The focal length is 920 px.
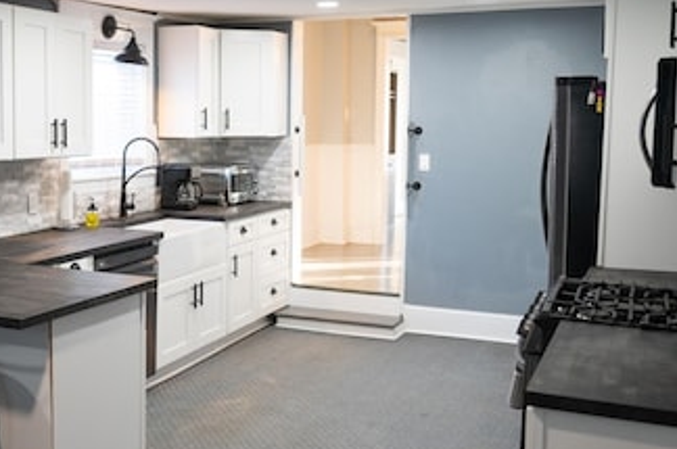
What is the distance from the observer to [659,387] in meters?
2.33

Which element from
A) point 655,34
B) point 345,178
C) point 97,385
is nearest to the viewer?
point 97,385

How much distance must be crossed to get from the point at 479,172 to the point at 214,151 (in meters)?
1.92

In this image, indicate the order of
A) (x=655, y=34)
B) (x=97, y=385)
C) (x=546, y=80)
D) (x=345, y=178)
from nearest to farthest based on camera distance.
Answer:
(x=97, y=385) → (x=655, y=34) → (x=546, y=80) → (x=345, y=178)

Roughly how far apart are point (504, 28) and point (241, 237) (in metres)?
2.19

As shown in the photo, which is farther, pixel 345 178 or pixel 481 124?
pixel 345 178

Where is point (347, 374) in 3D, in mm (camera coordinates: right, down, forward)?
(46, 888, 5552)

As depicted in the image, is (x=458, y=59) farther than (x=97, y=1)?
Yes

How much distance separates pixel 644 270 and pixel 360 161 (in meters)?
5.22

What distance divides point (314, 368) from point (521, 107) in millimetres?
2180

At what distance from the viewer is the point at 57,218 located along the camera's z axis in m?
5.09

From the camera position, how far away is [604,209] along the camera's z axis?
15.1ft

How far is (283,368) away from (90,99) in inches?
78.9

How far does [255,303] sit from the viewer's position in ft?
20.5

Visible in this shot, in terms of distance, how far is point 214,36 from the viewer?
6.17m

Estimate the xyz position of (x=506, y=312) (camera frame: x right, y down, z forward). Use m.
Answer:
(1.10, 0.58, 6.40)

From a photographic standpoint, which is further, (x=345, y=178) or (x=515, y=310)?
(x=345, y=178)

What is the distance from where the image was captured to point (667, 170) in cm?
294

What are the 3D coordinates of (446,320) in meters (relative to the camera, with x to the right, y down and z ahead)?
(0.72, 0.66, 6.52)

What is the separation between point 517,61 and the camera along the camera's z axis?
617 centimetres

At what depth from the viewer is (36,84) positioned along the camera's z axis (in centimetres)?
445

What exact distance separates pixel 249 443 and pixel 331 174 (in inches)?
205

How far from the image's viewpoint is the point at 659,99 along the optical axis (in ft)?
9.80
